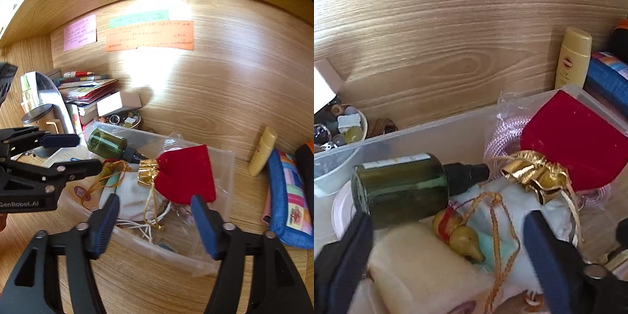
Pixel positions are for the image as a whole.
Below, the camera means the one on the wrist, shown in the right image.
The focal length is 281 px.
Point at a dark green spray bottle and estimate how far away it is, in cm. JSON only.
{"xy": [403, 187], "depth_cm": 15.7}
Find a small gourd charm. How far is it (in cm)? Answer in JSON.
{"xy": [463, 237], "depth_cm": 15.2}
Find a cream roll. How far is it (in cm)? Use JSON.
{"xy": [421, 278], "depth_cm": 13.0}
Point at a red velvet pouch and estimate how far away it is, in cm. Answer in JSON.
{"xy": [576, 142], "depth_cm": 18.0}
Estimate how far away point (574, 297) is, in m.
0.066
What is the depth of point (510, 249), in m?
0.151
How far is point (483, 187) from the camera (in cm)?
19.0
